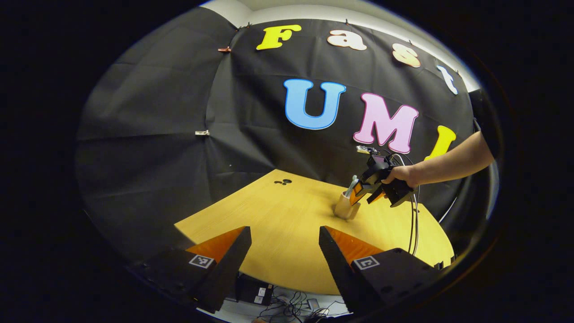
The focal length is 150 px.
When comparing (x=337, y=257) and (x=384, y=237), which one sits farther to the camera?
(x=384, y=237)

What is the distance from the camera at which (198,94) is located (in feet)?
1.933

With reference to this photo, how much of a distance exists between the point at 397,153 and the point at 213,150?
1088 millimetres

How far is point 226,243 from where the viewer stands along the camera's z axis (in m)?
0.103

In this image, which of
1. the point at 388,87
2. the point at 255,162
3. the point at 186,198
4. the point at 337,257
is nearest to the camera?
the point at 337,257

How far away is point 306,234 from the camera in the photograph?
16.03 inches

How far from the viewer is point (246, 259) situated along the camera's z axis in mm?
278

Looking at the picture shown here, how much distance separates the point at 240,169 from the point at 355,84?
0.931 m

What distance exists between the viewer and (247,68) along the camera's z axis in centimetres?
68.8

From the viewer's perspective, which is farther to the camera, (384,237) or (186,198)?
(186,198)

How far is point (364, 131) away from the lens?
2.198ft

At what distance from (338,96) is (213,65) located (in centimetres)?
76.1

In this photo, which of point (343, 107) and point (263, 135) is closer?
point (343, 107)

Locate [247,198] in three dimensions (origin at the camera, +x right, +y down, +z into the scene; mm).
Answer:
(-167, 158, 573)

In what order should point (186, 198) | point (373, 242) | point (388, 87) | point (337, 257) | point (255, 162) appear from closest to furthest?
1. point (337, 257)
2. point (373, 242)
3. point (388, 87)
4. point (186, 198)
5. point (255, 162)

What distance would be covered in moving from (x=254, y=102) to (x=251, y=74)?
0.720ft

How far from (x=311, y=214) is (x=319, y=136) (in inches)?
18.60

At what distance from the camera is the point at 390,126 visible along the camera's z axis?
60.7cm

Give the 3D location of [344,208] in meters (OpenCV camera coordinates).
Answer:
(0.224, 0.193, 0.507)

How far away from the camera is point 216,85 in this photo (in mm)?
666

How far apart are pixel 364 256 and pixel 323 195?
639 millimetres

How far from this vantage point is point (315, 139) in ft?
2.558

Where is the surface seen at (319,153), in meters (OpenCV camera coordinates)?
(0.187, -0.075, 0.819)
